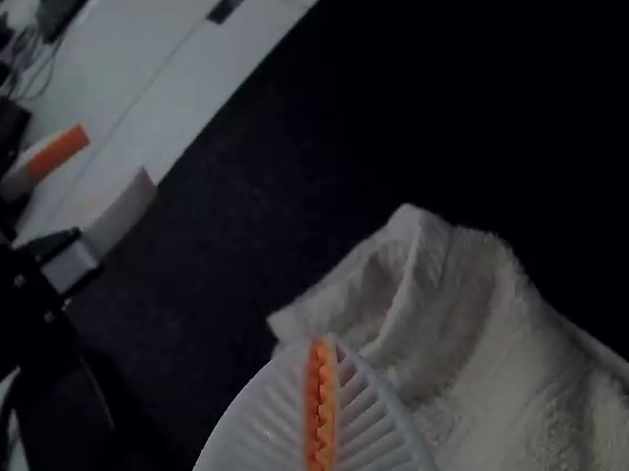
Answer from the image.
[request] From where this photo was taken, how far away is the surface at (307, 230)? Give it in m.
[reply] Around 0.345 metres.
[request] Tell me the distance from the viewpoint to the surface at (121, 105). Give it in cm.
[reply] I'd estimate 65.1 centimetres.
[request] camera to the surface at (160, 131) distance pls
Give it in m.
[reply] Close to 0.551 metres.
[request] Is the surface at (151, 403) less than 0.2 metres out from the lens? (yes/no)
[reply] no
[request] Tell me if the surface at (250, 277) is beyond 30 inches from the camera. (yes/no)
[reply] no
